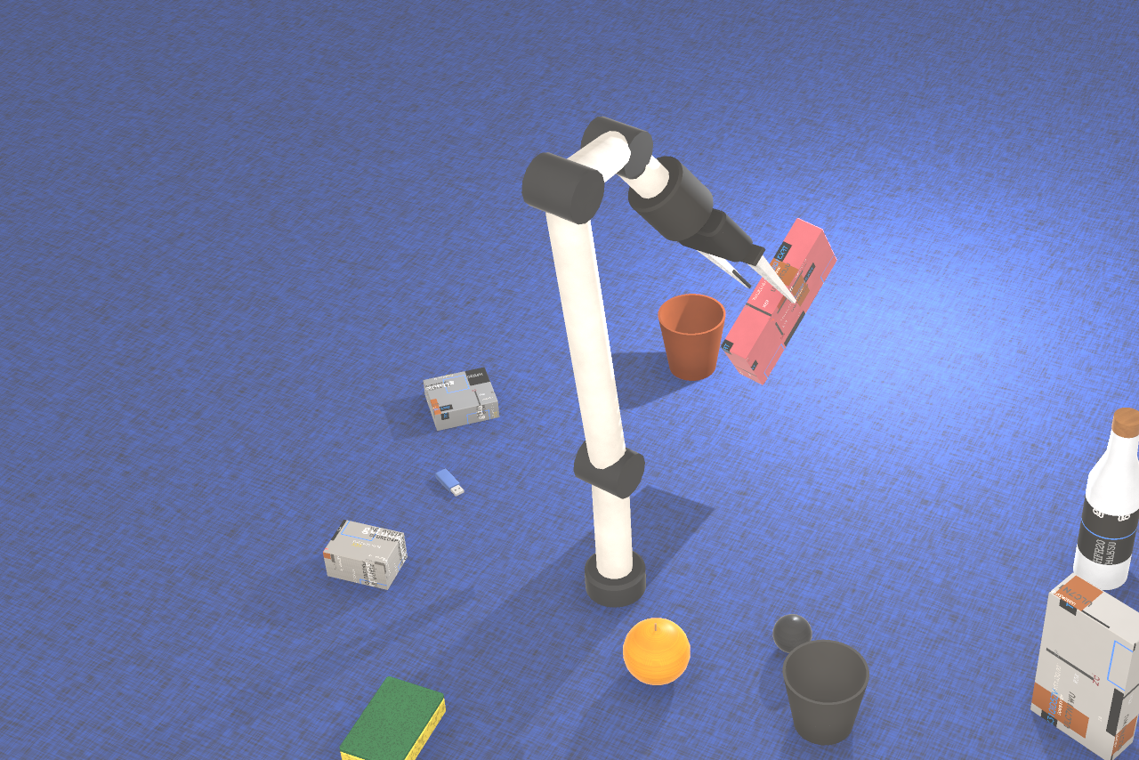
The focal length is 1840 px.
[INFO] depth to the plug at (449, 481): 2.25m
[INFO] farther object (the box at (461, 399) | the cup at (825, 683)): the box
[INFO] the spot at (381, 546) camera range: 2.12m
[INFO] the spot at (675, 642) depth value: 1.96m
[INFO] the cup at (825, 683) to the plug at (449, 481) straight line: 0.55m
